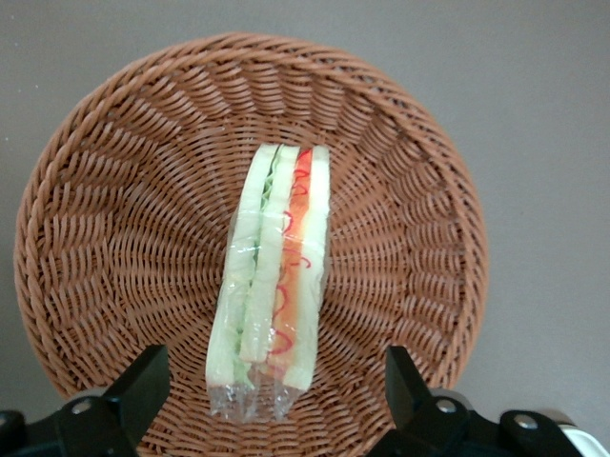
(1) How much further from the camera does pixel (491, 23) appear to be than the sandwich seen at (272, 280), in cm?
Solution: 8.7 cm.
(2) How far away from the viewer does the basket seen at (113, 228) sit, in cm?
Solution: 26.6 cm.
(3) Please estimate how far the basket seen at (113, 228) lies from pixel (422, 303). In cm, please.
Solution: 22.9 cm.
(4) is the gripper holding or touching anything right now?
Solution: No, the black jaws are open and there's nothing between them.
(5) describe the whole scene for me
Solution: A round brown wicker basket sits on a plain grey surface, seen from above. Inside it is a sandwich in clear plastic, with white bread and layers of green and orange-red filling. Two black gripper jaws show at the bottom edge of the view.
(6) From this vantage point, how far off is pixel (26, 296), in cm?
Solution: 23.0 cm.
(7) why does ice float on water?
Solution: Water expands as it freezes, so ice is less dense than the liquid.
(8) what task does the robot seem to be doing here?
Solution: It looks like a pick or place task with the packaged food, though one frame doesn't show which.
